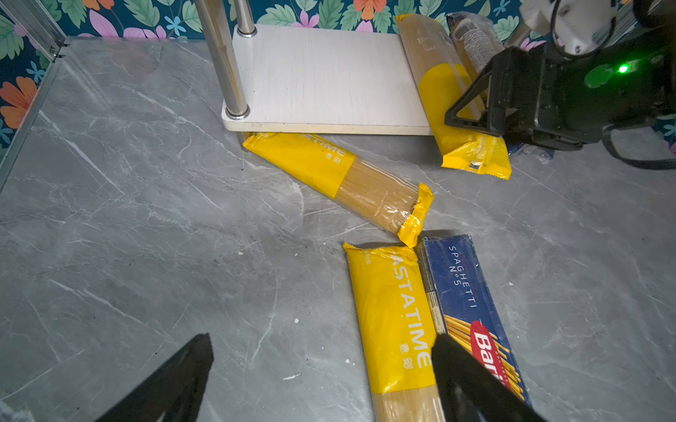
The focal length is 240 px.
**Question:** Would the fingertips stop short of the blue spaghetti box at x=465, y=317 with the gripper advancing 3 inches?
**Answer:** yes

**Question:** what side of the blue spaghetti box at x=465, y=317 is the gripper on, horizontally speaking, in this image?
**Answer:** left

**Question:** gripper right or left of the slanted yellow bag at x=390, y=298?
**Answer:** left

